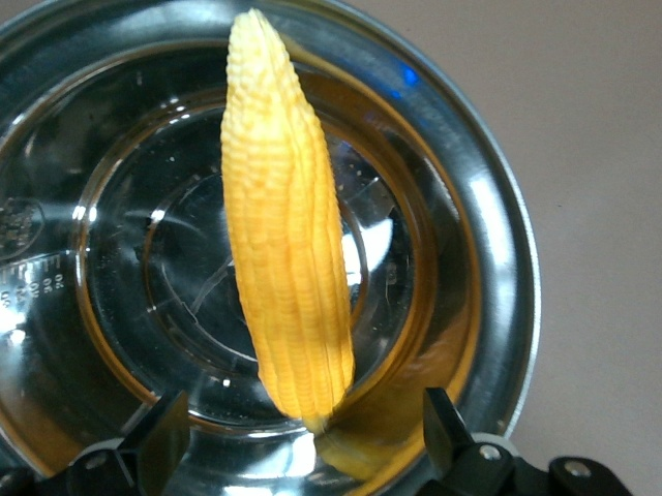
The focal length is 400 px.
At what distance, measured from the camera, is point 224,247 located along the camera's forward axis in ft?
0.87

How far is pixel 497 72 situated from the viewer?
0.26 meters

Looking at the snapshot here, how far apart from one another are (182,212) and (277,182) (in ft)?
0.45

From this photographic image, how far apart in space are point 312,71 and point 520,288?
5.88 inches

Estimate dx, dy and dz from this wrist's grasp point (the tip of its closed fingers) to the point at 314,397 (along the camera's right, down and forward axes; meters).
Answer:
(0.002, 0.009, 0.023)

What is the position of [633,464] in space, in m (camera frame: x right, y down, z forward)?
(0.233, 0.167, 0.308)

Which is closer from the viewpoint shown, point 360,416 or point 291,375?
point 291,375

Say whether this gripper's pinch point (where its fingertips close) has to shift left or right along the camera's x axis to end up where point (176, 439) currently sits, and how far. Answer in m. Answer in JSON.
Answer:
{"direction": "left", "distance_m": 0.044}

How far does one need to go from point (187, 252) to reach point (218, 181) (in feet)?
0.17

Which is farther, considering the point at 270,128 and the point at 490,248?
the point at 490,248

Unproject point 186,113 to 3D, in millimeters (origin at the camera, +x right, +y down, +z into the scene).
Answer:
(-84, -78, 227)

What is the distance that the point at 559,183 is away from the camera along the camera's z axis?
0.27 m

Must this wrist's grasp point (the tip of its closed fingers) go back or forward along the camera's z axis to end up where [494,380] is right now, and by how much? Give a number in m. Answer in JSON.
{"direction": "forward", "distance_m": 0.032}

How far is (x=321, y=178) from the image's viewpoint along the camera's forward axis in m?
0.15

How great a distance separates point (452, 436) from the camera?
0.376ft

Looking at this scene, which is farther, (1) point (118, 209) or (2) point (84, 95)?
(1) point (118, 209)

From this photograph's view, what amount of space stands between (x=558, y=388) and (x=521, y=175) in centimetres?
16.1

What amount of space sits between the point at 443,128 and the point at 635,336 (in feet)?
0.76

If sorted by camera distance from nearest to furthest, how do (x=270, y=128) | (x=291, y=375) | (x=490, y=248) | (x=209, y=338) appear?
(x=270, y=128) → (x=291, y=375) → (x=490, y=248) → (x=209, y=338)

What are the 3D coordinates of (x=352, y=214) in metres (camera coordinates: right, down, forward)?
(0.012, -0.023, 0.266)

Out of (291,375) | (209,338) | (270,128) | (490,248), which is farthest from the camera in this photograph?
(209,338)

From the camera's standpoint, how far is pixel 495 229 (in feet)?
0.66

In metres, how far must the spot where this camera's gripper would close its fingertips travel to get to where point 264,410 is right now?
0.10

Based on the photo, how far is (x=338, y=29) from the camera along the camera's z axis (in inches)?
7.01

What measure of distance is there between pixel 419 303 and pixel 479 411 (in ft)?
0.27

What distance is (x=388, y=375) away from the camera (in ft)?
0.87

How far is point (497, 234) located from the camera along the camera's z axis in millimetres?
200
